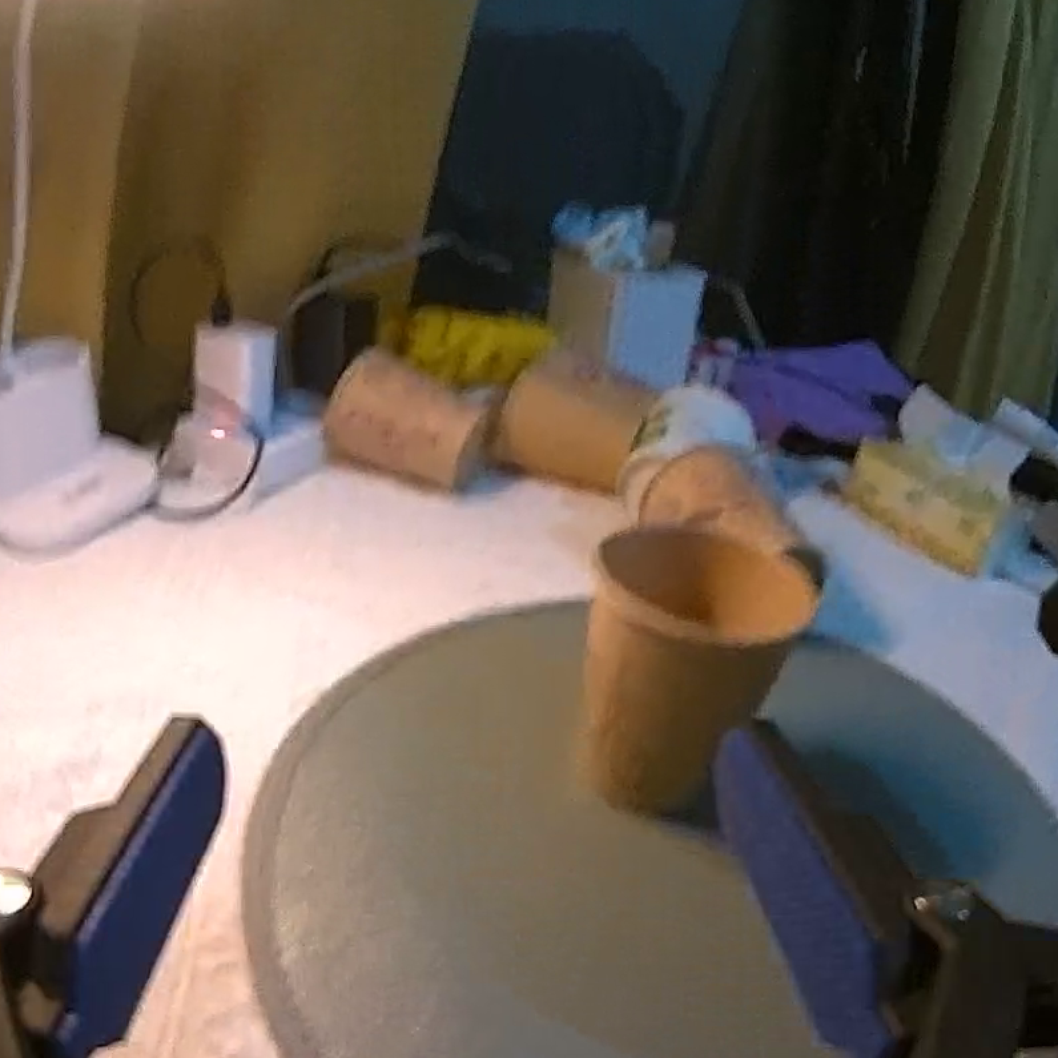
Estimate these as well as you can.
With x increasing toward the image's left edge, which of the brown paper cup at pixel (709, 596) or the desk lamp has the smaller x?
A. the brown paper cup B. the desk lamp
A.
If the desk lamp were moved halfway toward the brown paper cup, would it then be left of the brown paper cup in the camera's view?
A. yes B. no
A.
